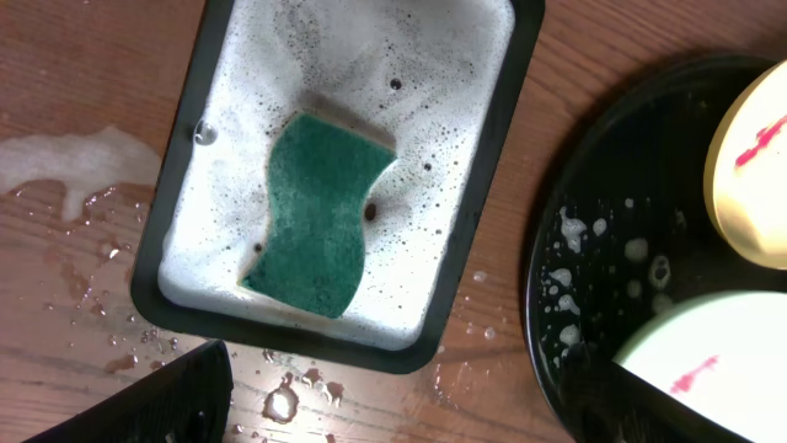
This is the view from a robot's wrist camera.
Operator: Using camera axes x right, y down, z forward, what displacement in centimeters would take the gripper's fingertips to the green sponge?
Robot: (-4.1, -6.9, 15.0)
